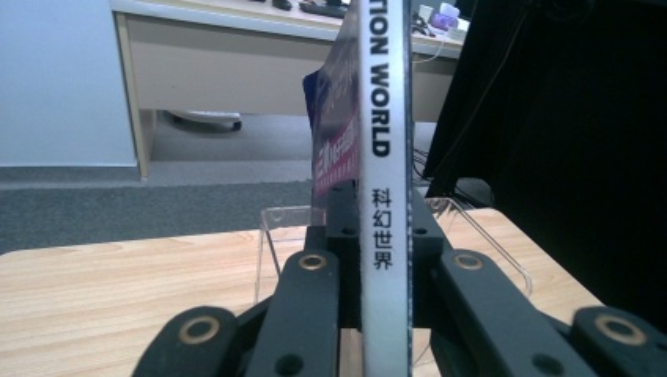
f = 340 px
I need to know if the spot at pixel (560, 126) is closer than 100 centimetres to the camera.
nope

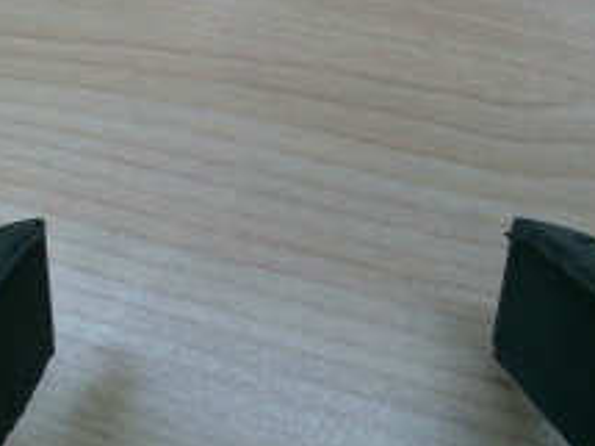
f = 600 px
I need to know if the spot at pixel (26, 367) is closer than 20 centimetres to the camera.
yep

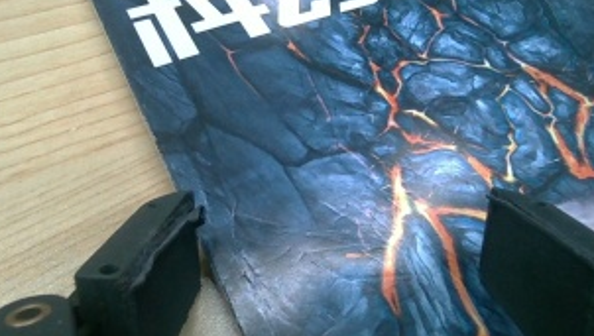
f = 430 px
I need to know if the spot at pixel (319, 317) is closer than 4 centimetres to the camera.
nope

